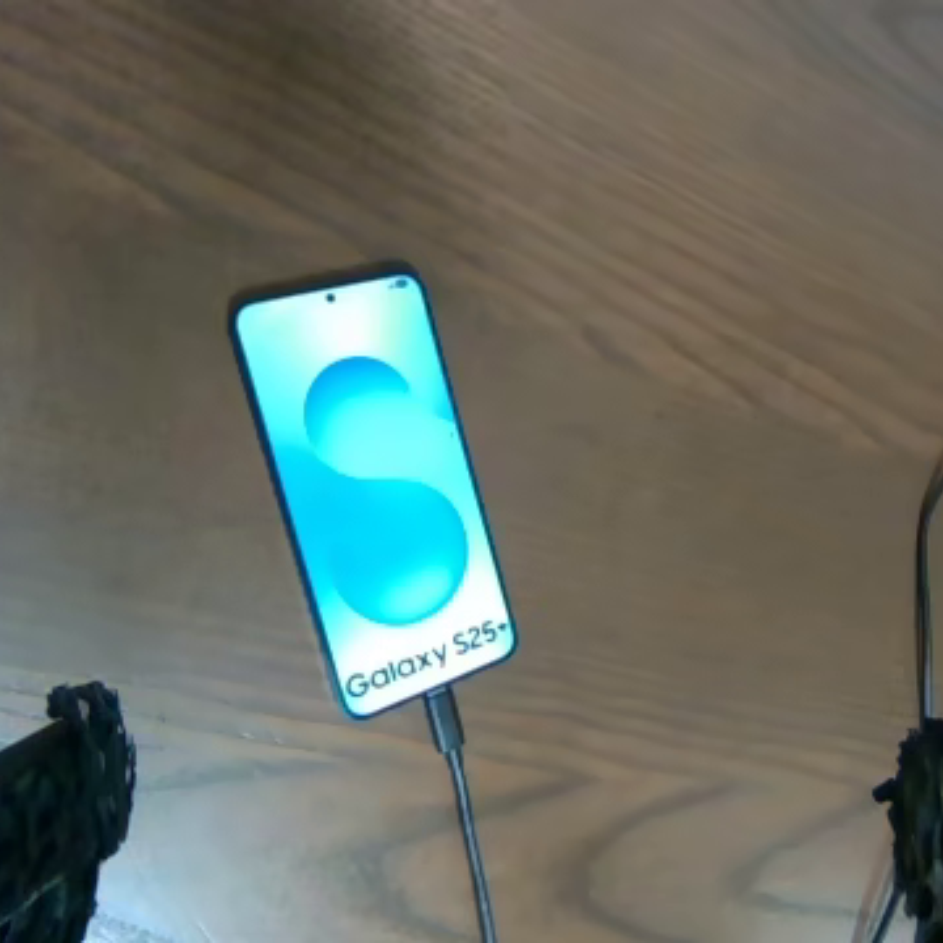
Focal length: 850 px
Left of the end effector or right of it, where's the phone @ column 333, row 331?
left
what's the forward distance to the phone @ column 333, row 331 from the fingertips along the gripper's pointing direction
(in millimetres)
228
